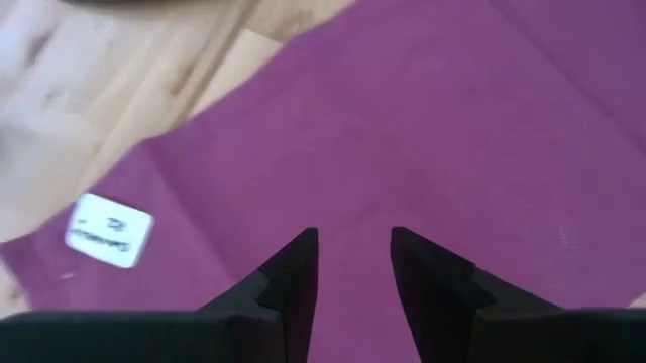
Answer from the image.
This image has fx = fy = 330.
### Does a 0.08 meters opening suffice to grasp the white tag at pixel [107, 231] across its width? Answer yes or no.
Yes

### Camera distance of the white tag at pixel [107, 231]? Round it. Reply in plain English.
The z-distance from the camera to the white tag at pixel [107, 231] is 0.20 meters.

